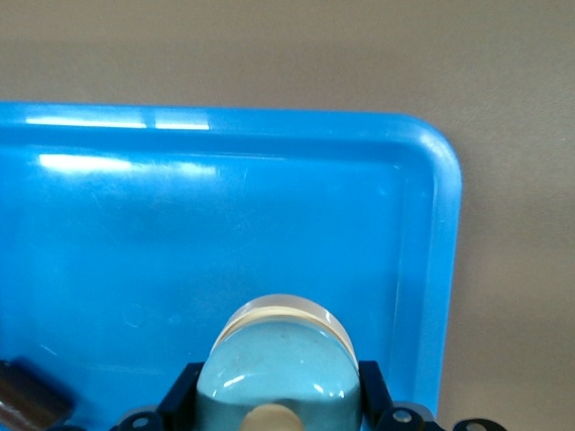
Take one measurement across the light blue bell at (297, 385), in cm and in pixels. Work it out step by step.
Physical span ≈ 5.2 cm
Edge pixels: (197, 385), (359, 385)
Apparent span = 359 - 197 = 162 px
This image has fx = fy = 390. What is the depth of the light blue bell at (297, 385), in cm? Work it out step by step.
Distance from the camera = focal length · physical span / apparent span = 390 · 5.2 / 162 = 12.5 cm
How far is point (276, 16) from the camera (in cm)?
22.4
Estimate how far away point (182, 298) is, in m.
0.254
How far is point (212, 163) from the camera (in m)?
0.238
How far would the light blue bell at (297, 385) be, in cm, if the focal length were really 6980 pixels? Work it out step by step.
Distance from the camera = focal length · physical span / apparent span = 6980 · 5.2 / 162 = 224.0 cm
